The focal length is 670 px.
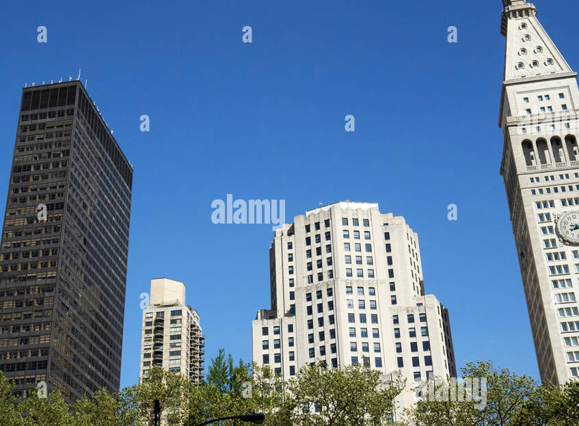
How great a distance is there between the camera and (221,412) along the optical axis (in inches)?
1862

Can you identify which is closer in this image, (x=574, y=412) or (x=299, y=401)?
(x=574, y=412)

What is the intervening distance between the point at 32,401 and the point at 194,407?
12.0 m

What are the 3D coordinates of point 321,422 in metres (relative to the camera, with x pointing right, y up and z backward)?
(2.32, -15.20, -48.54)

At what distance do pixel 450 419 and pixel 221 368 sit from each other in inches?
873

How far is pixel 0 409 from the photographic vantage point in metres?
47.7

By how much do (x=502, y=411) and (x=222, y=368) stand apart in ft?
83.0

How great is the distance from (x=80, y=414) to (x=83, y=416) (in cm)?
170

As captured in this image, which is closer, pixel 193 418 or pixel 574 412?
pixel 574 412

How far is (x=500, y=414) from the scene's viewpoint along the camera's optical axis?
43.3 m

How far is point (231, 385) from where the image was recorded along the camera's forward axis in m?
57.2

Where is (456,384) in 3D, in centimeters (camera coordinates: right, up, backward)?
(1230, -1272, -5019)

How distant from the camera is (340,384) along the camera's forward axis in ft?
156

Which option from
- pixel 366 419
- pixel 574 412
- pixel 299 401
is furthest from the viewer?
pixel 366 419

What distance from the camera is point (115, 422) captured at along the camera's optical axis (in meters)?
47.6

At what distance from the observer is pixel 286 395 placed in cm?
5287

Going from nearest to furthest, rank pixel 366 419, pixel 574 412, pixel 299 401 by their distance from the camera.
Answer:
pixel 574 412
pixel 299 401
pixel 366 419

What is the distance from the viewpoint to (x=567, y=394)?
145 feet

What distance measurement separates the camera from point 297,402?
4869 centimetres

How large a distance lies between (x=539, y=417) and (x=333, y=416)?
13.4m

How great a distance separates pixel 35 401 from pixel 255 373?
18369mm

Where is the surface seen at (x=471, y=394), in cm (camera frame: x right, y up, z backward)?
(1214, -1220, -4544)
